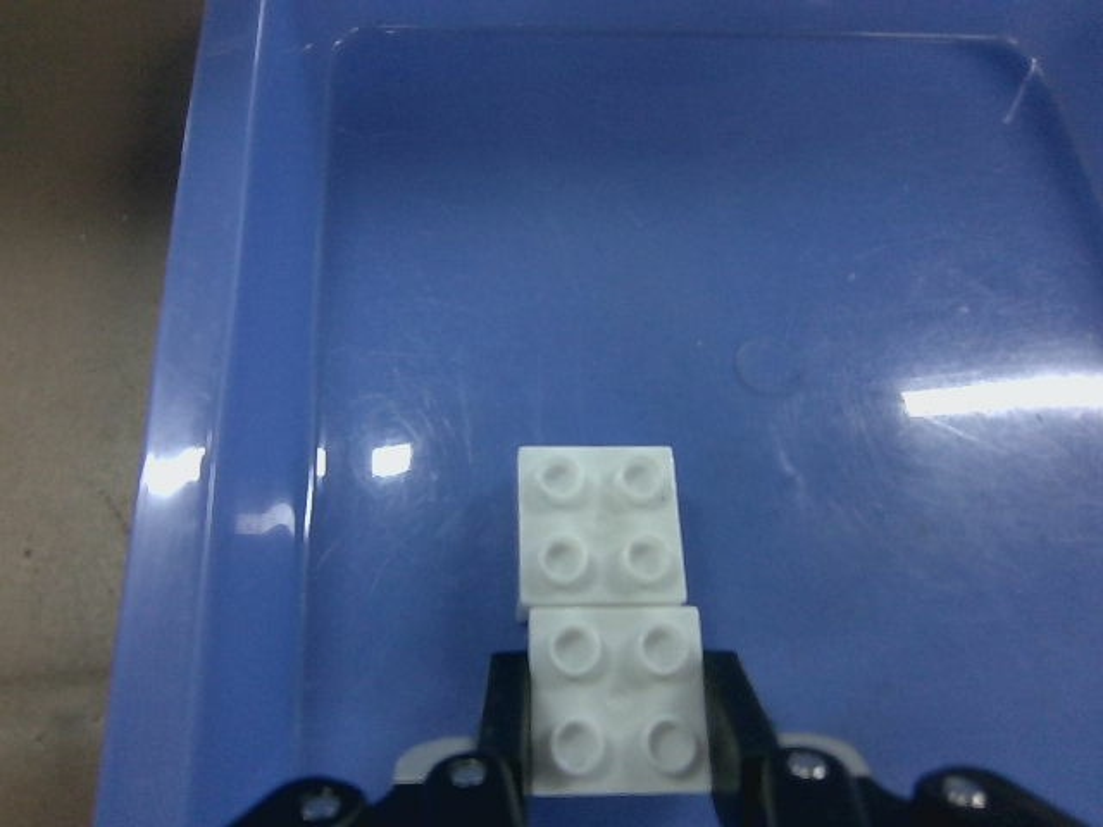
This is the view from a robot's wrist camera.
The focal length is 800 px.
**the block at pixel (617, 688) how wide**
around 0.030 m

**Depth reading at the block at pixel (617, 688)?**
around 0.140 m

